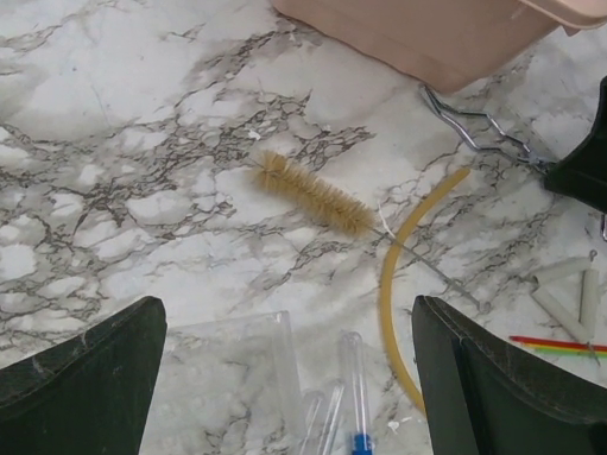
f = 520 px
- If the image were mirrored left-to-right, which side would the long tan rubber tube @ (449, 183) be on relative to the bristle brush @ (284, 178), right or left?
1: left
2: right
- 1
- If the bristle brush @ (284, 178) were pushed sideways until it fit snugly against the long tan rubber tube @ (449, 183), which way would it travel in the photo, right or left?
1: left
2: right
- 2
